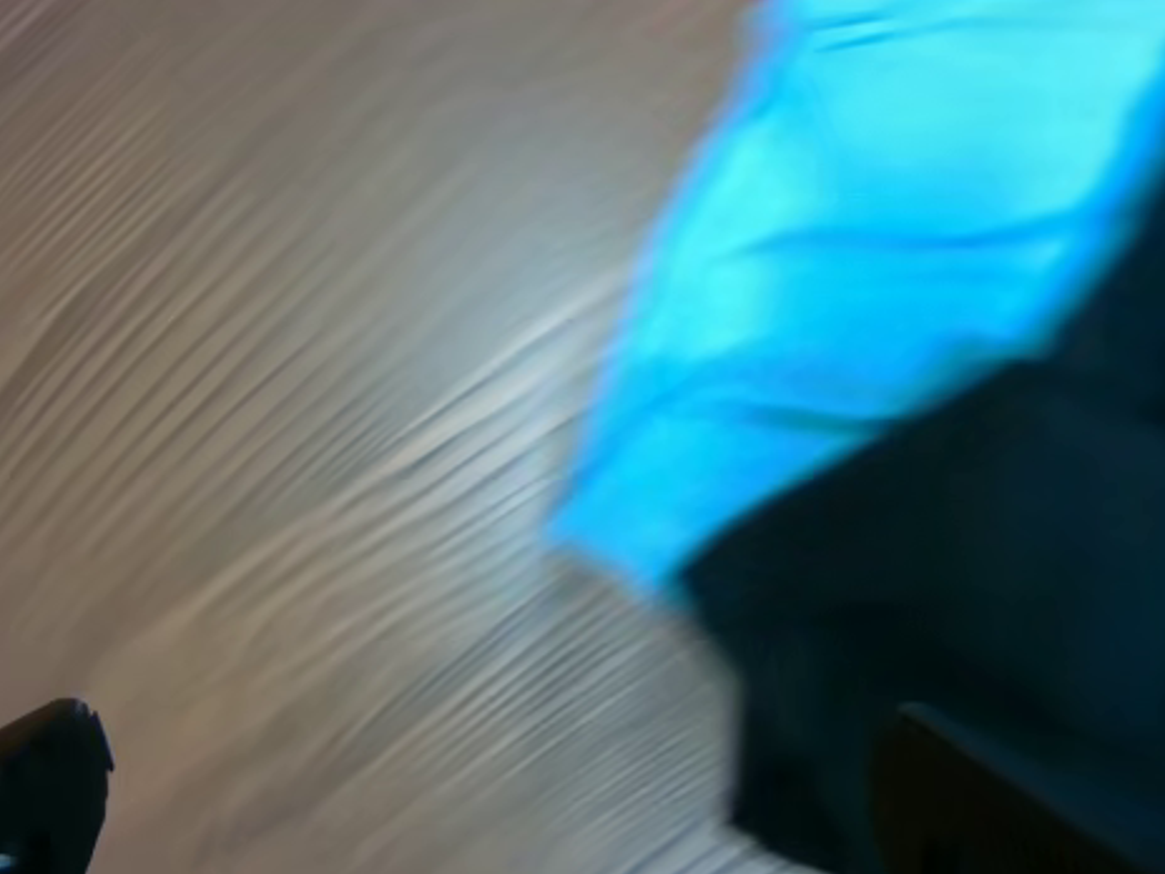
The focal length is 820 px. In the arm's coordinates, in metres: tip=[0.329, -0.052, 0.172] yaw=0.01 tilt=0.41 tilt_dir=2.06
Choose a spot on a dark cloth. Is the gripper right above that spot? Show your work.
Dark cloth: at (1025, 573)
Where the gripper would land: (593, 517)
Gap right in the image ≈ 0.127 m
Gap up in the image ≈ -0.011 m
Image right, in the arm's axes = (cos(yaw), sin(yaw)) = (cos(0.01), sin(0.01)) = (1.000, 0.010)
Image up, in the arm's axes = (-sin(yaw), cos(yaw)) = (-0.010, 1.000)
Move = gap right × image right + gap up × image up = 0.127 × (1.000, 0.010) + (-0.011) × (-0.010, 1.000) = (0.127, -0.010) m
Target = tip + move = (0.329, -0.052) + (0.127, -0.010) = (0.456, -0.062) m
Length of the move = √(0.127² + (-0.010)²) = 0.127 m
Lined up (within 0.02 m)? 0.127 ≥ 0.02, so no
